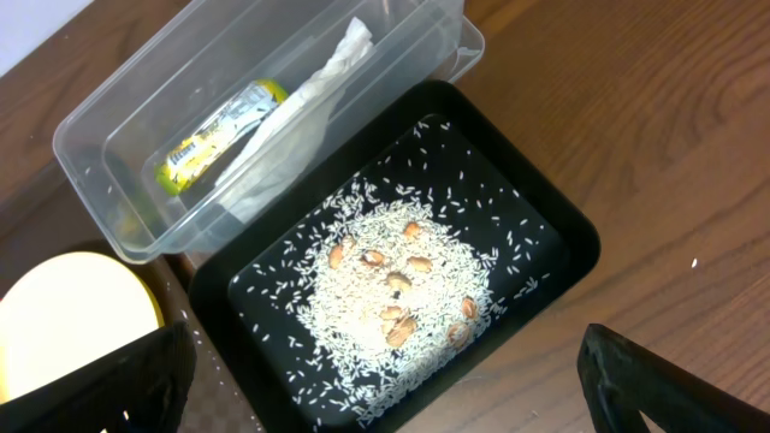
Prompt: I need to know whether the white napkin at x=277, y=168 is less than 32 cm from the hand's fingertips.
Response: Yes.

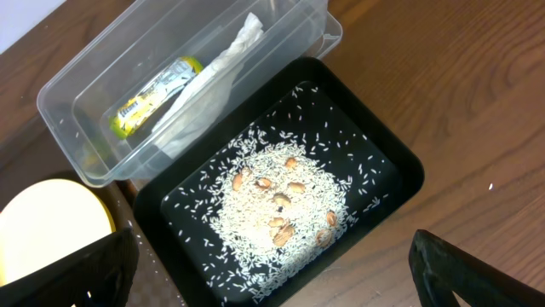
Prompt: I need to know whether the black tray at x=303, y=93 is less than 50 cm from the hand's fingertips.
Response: Yes.

